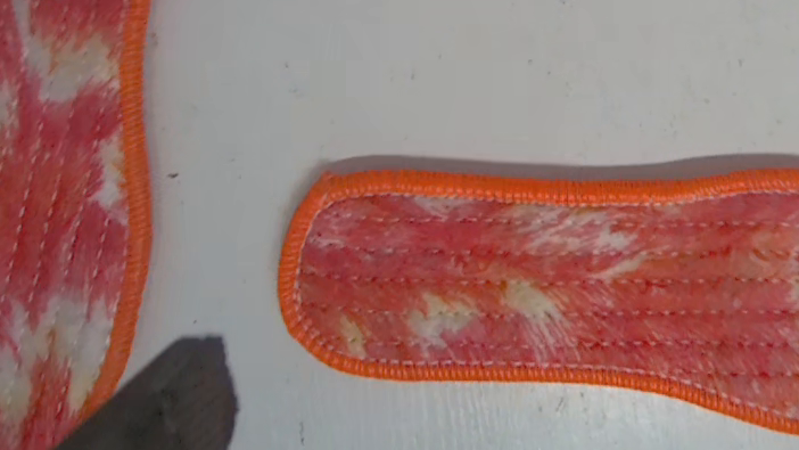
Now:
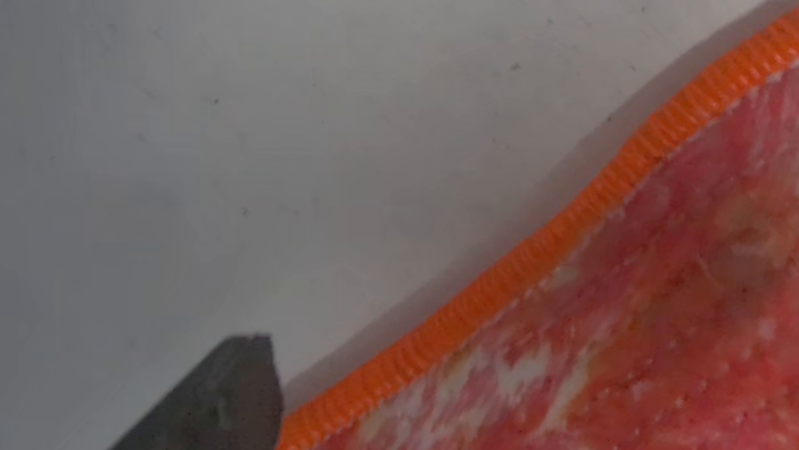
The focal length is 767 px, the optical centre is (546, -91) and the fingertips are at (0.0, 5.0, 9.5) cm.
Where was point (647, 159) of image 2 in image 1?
[743, 185]
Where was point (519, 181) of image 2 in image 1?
[669, 152]
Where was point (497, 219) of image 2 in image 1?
[650, 162]
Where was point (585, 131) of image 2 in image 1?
[716, 152]
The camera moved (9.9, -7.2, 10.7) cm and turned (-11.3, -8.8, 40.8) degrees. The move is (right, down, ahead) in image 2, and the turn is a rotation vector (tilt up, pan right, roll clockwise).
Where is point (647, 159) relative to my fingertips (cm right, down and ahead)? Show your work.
In image 1: (743, 185)
Lens distortion: small
Corrected for the turn = (743, 185) rotated by (11.3, 8.8, -40.8) degrees = (946, -192)
Parallax in y = -192 − 159 = -351 px
Pixels from centre = -192 − (-91) = -101 px
Depth = (focal length × move down − pixels from centre × move ahead) / parallax = (767 × (-7.2) − (-101) × 10.7) / (-351) = (-5522.4 − (-1080.7)) / (-351) = -4441.7 / (-351) = 12.7 cm
Right of the camera ≈ 1.6 cm
Down from the camera ≈ 3.8 cm
From the fingertips = (right, down, depth) − fingertips = (1.6, 3.8, 12.7) − (0.0, 5.0, 9.5) = (1.6, -1.2, 3.2) cm
Between the fingers? no
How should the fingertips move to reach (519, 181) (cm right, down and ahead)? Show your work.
In image 1: (669, 152)
Lens distortion: small
Corrected for the turn = (669, 152) rotated by (11.3, 8.8, -40.8) degrees = (861, -168)
Parallax in y = -168 − 181 = -349 px
Pixels from centre = -168 − (-91) = -77 px
Depth = (focal length × move down − pixels from centre × move ahead) / parallax = (767 × (-7.2) − (-77) × 10.7) / (-349) = (-5522.4 − (-823.9)) / (-349) = -4698.5 / (-349) = 13.5 cm
Right of the camera ≈ -0.5 cm
Down from the camera ≈ 4.5 cm
From the fingertips = (right, down, depth) − fingertips = (-0.5, 4.5, 13.5) − (0.0, 5.0, 9.5) = (-0.5, -0.5, 4.0) cm
Between the fingers? no
